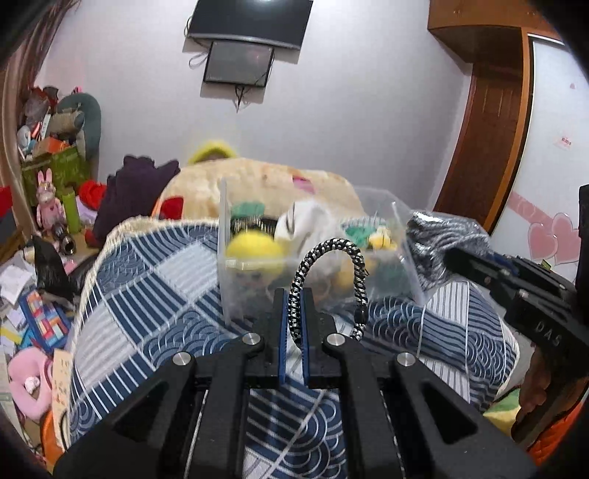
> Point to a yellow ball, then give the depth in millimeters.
<254, 247>, 166mm
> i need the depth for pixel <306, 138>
1468mm
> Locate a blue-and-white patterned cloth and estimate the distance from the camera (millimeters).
<147, 295>, 192mm
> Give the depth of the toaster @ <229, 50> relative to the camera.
I can't see the toaster here.
